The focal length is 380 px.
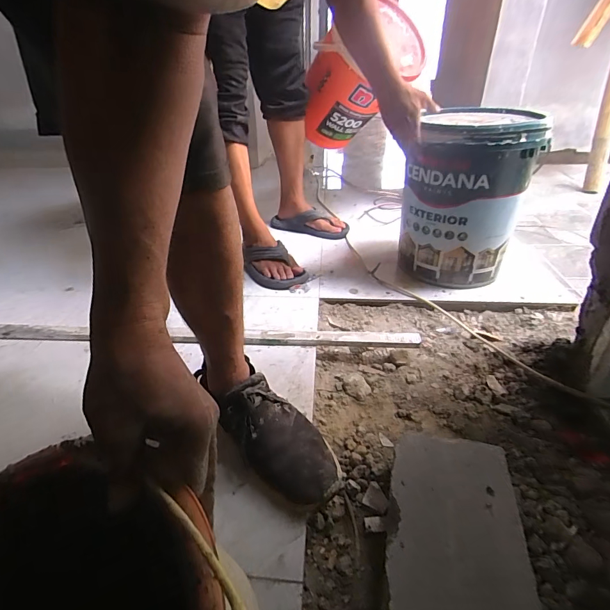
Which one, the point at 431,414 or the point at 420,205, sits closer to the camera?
the point at 431,414

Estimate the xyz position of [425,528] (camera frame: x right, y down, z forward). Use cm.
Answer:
(14.2, 26.2, 47.5)

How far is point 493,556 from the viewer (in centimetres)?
44.6

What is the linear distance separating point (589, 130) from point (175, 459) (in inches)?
80.13

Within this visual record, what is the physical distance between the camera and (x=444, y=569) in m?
0.441

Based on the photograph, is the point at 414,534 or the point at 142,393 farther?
the point at 414,534

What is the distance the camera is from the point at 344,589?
489 millimetres

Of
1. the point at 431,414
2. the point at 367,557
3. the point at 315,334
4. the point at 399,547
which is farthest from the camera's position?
the point at 315,334

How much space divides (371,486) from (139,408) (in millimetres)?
457

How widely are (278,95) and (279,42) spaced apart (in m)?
0.134

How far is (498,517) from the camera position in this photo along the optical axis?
1.591 feet

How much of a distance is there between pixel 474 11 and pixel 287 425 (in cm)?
143.7

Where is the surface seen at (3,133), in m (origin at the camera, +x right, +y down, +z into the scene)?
(-1.595, -0.910, 1.880)

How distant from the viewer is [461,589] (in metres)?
0.425

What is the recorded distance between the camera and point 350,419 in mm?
705

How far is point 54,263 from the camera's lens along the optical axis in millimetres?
1392

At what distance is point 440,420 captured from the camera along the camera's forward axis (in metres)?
0.704

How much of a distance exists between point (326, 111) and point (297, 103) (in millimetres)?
145

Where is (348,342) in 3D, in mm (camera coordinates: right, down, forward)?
(89, 74, 806)

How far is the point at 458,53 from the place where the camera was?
1.390m

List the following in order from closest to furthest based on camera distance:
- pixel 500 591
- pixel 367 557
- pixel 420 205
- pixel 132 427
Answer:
1. pixel 132 427
2. pixel 500 591
3. pixel 367 557
4. pixel 420 205

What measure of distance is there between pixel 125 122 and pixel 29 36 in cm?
34.8

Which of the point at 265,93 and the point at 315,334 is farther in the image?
the point at 265,93
